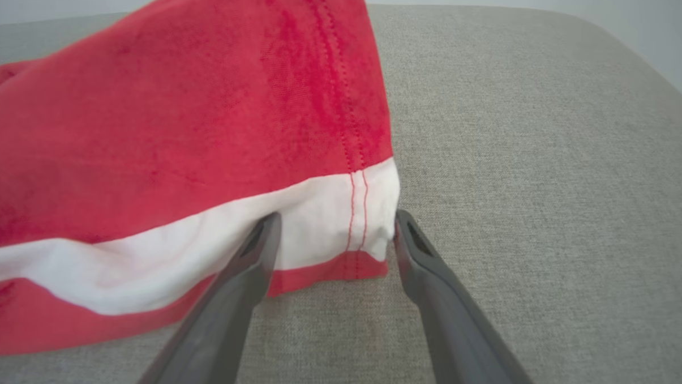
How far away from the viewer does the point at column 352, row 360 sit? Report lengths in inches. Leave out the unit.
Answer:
4.1
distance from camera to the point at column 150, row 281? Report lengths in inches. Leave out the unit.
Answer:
3.8
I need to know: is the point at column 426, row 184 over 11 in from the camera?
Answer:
Nope.
